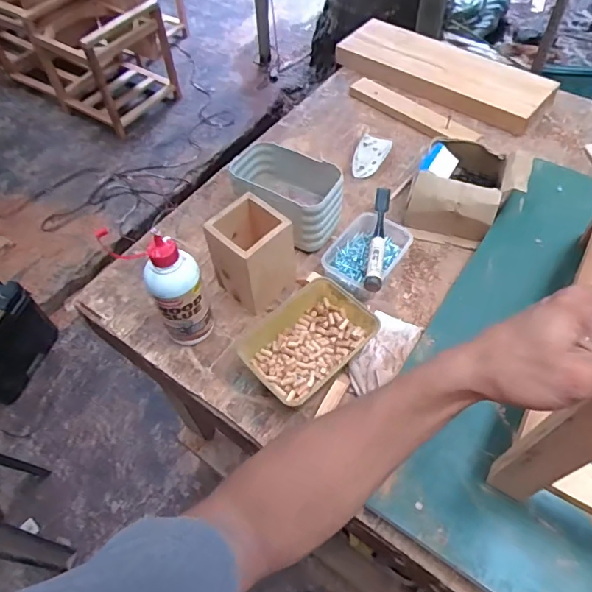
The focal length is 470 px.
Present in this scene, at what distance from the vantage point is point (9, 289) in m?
1.680

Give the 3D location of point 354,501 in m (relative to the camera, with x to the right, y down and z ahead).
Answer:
(0.044, 0.154, 0.357)

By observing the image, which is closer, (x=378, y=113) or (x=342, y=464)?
(x=342, y=464)

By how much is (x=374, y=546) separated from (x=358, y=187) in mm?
724

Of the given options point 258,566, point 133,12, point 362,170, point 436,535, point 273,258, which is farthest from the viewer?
point 133,12

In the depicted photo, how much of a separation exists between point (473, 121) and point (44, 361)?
5.739ft

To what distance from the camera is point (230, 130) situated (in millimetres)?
2475

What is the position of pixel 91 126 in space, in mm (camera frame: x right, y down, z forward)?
(-1005, -835, 2333)

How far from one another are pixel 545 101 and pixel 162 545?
104.3 cm

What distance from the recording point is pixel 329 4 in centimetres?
232.9

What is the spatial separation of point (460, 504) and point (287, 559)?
266 mm

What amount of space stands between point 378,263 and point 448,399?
15.38 inches

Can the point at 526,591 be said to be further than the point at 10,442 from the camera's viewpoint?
No

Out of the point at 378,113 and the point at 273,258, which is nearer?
the point at 273,258

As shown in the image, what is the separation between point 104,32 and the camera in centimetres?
228.7

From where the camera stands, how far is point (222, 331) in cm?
72.4

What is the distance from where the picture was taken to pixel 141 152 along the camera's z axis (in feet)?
7.697

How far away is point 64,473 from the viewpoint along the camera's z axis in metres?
1.586

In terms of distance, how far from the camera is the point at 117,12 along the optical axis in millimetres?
2317

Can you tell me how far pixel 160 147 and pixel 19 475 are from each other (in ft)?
5.172

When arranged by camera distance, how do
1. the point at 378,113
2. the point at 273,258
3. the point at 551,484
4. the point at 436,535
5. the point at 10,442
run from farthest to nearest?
the point at 10,442
the point at 378,113
the point at 273,258
the point at 436,535
the point at 551,484

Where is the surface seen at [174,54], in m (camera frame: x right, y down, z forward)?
(-0.656, -1.298, 2.555)

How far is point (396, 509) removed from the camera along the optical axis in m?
0.535
